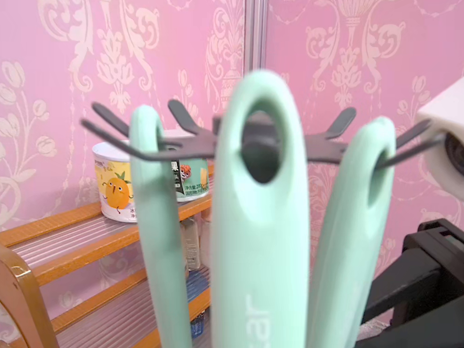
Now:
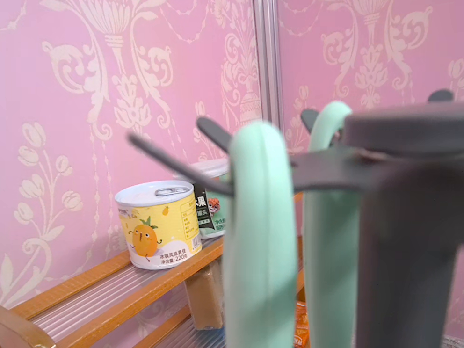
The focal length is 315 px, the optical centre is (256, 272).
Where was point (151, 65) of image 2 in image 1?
[138, 25]
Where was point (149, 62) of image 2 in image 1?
[137, 22]
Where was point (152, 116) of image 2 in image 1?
[134, 76]
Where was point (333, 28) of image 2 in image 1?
[318, 23]
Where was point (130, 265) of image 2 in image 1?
[100, 215]
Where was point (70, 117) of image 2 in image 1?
[52, 63]
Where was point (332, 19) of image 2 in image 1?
[318, 14]
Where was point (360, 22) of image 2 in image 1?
[343, 23]
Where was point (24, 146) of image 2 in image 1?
[2, 84]
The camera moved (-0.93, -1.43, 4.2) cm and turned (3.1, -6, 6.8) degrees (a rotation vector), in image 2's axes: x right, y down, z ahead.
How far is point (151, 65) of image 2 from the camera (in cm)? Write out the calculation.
Match in image 1: (138, 25)
Lens distortion: small, but non-square pixels can throw off triangulation
Depth by eye: about 44.4 cm
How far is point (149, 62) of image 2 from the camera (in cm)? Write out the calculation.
Match in image 1: (137, 22)
Lens distortion: small, but non-square pixels can throw off triangulation
Depth by eye: about 44.2 cm
